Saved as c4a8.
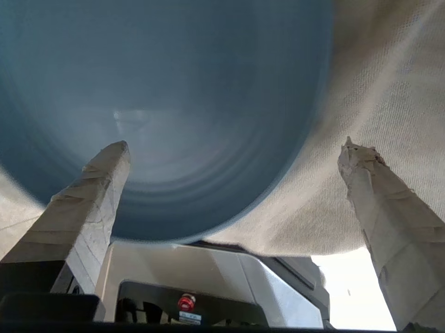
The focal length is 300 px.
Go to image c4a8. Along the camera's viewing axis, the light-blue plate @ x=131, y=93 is 15.6 centimetres out.
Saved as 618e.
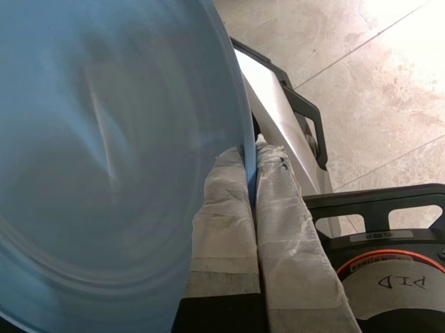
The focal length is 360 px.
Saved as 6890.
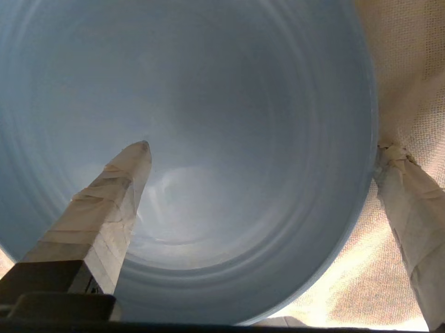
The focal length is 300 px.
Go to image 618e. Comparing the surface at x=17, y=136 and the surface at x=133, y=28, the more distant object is the surface at x=17, y=136.
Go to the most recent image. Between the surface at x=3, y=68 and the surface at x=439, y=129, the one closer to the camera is the surface at x=439, y=129.
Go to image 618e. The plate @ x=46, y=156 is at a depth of 19.2 centimetres.
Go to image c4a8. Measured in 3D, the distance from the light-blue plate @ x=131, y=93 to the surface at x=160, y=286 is 44.4 centimetres.
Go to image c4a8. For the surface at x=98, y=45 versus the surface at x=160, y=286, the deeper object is the surface at x=160, y=286.
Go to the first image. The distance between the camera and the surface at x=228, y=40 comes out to 13.0 centimetres.
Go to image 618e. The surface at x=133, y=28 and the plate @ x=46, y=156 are 8.8 centimetres apart.
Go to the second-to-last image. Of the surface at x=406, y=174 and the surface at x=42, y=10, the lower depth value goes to the surface at x=42, y=10.
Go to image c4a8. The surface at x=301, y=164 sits 13.9 centimetres from the camera.
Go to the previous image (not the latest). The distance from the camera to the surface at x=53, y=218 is 19.7 centimetres.
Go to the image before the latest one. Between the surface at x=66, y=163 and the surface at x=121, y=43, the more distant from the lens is the surface at x=66, y=163.
